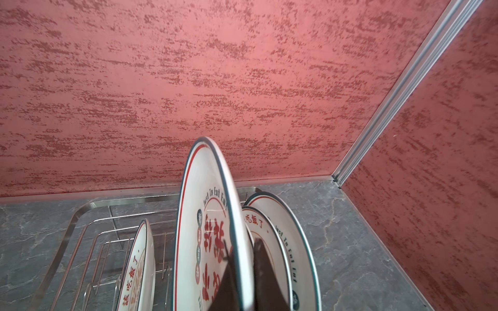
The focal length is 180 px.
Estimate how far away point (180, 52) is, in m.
0.280
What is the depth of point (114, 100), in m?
0.302
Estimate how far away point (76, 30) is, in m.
0.235
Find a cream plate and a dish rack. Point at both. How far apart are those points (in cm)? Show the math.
Cream plate: at (261, 228), depth ~ 25.0 cm
Dish rack: at (80, 284), depth ~ 27.9 cm
Difference in the image plane ~ 30.3 cm
Depth difference = 27.9 - 25.0 = 2.9 cm
Distance = sqrt(difference in the image plane**2 + depth difference**2) = sqrt(30.3**2 + 2.9**2) = 30.4 cm
